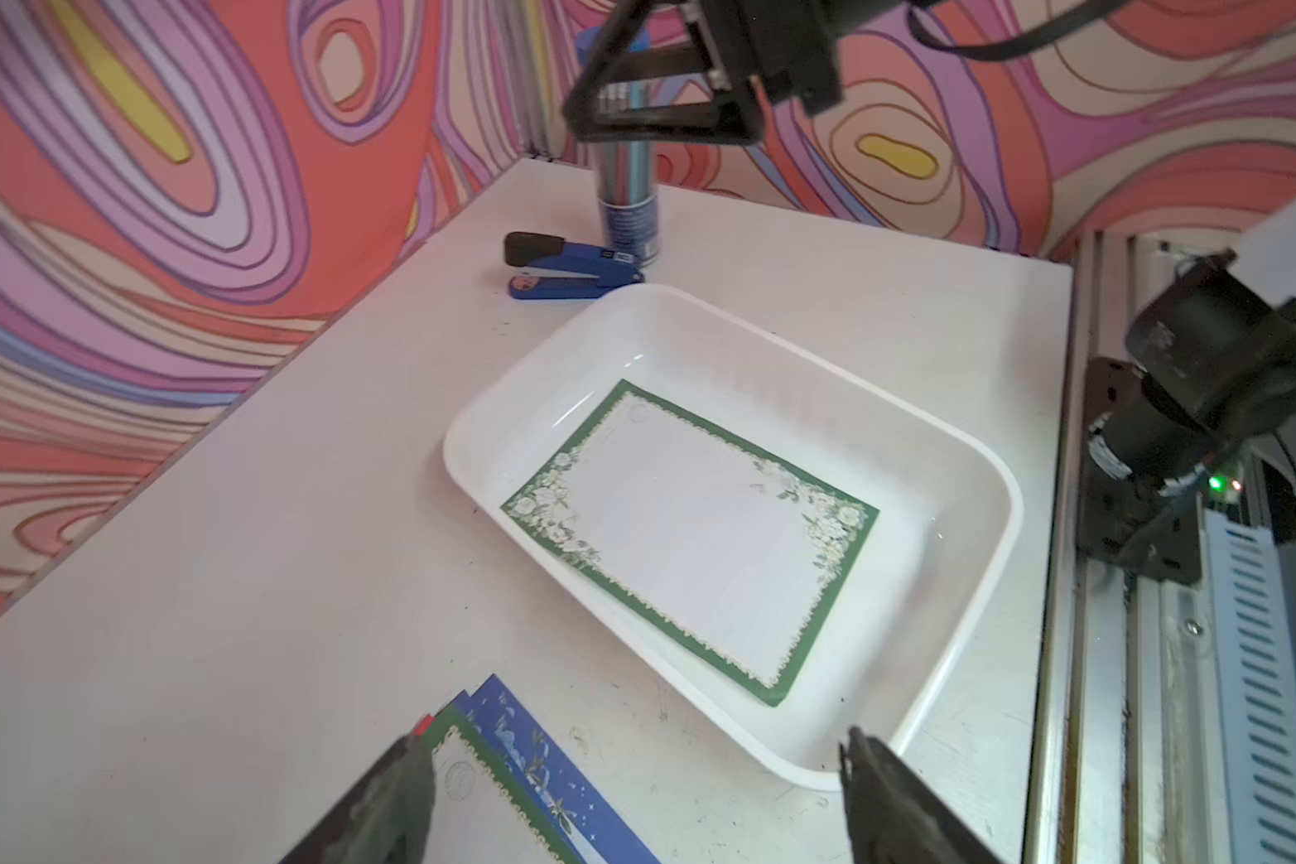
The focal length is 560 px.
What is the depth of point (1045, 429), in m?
0.46
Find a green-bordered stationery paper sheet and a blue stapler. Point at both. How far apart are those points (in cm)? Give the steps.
Green-bordered stationery paper sheet: at (715, 538), depth: about 41.9 cm
Blue stapler: at (577, 268), depth: about 59.9 cm
Difference across the image: about 27.5 cm
Depth difference = 59.9 - 41.9 = 18.0 cm
Distance = sqrt(difference across the image^2 + depth difference^2) = sqrt(27.5^2 + 18.0^2) = 32.9 cm
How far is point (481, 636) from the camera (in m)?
0.39
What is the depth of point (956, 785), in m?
0.32
